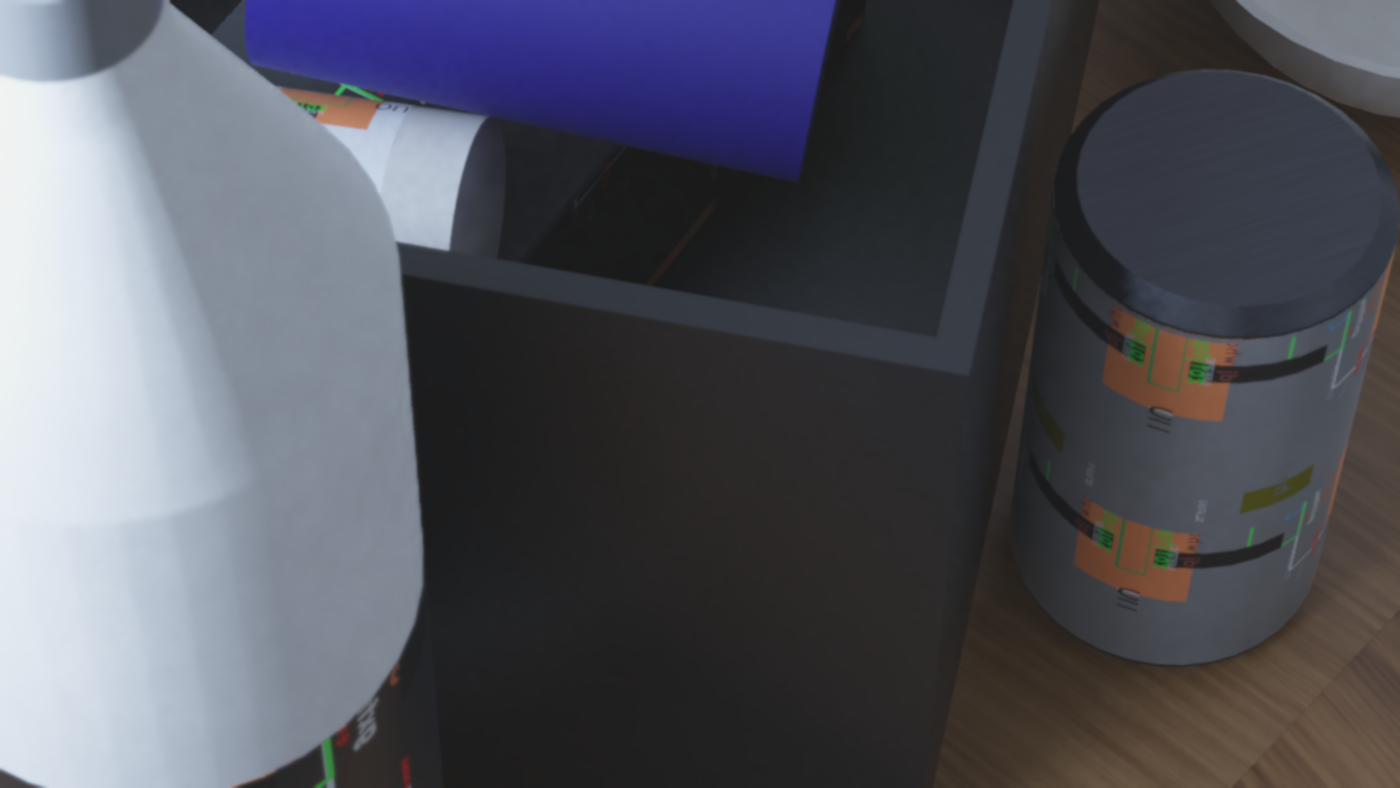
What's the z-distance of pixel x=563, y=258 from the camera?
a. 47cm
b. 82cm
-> b
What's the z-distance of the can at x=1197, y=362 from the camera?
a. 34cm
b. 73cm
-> b
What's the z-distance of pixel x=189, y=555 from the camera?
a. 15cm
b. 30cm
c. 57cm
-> c
